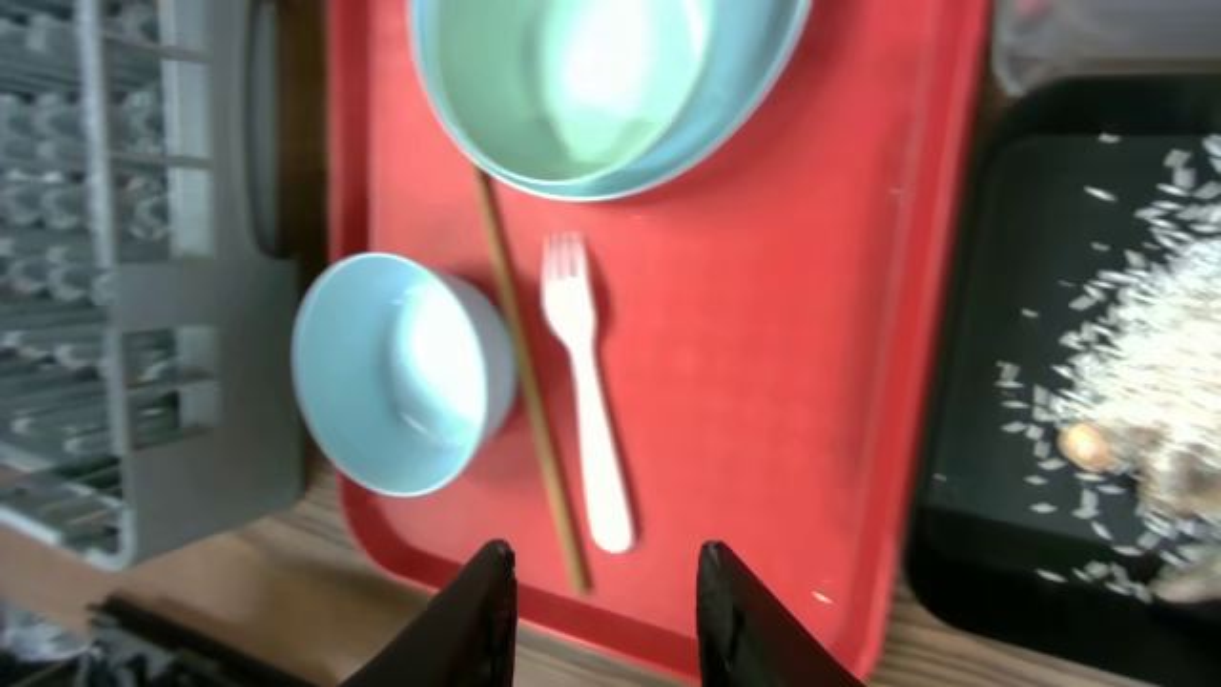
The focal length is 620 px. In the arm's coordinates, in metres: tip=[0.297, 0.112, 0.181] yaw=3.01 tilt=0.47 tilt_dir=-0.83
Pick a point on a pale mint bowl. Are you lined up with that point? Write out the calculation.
Pale mint bowl: pixel (405, 371)
Going straight down, the gripper lands at: (766, 369)
Offset right in the image ≈ -0.199 m
Offset up in the image ≈ -0.015 m
Image right, in the arm's axes = (cos(yaw), sin(yaw)) = (cos(3.01), sin(3.01)) = (-0.991, 0.131)
Image up, in the arm's axes = (-sin(yaw), cos(yaw)) = (-0.131, -0.991)
Move = offset right × image right + offset up × image up = -0.199 × (-0.991, 0.131) + (-0.015) × (-0.131, -0.991) = (0.199, -0.011) m
New position = tip + move = (0.297, 0.112) + (0.199, -0.011) = (0.496, 0.101) m
Distance to move = √(0.199² + (-0.011)²) = 0.199 m
Lined up (within 0.02 m)? 0.199 ≥ 0.02, so no
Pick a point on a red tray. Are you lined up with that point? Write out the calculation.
Red tray: pixel (773, 258)
Going straight down, the gripper lands at: (766, 369)
Offset right in the image ≈ 0.001 m
Offset up in the image ≈ 0.049 m
Image right, in the arm's axes = (cos(yaw), sin(yaw)) = (cos(3.01), sin(3.01)) = (-0.991, 0.131)
Image up, in the arm's axes = (-sin(yaw), cos(yaw)) = (-0.131, -0.991)
Move = offset right × image right + offset up × image up = 0.001 × (-0.991, 0.131) + 0.049 × (-0.131, -0.991) = (-0.007, -0.048) m
New position = tip + move = (0.297, 0.112) + (-0.007, -0.048) = (0.290, 0.064) m
Distance to move = √((-0.007)² + (-0.048)²) = 0.049 m
Lined up (within 0.02 m)? 0.049 ≥ 0.02, so no
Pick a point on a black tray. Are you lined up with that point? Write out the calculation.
Black tray: pixel (981, 541)
Going straight down, the gripper lands at: (766, 369)
Offset right in the image ≈ 0.087 m
Offset up in the image ≈ -0.063 m
Image right, in the arm's axes = (cos(yaw), sin(yaw)) = (cos(3.01), sin(3.01)) = (-0.991, 0.131)
Image up, in the arm's axes = (-sin(yaw), cos(yaw)) = (-0.131, -0.991)
Move = offset right × image right + offset up × image up = 0.087 × (-0.991, 0.131) + (-0.063) × (-0.131, -0.991) = (-0.078, 0.074) m
New position = tip + move = (0.297, 0.112) + (-0.078, 0.074) = (0.219, 0.186) m
Distance to move = √((-0.078)² + 0.074²) = 0.108 m
Lined up (within 0.02 m)? 0.108 ≥ 0.02, so no
